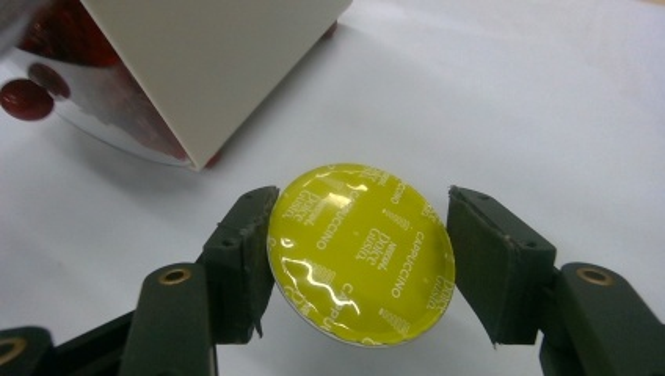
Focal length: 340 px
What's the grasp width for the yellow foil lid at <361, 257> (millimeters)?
49 mm
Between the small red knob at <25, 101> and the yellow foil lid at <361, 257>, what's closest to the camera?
the yellow foil lid
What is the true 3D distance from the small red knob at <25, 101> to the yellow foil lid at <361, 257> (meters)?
0.150 m
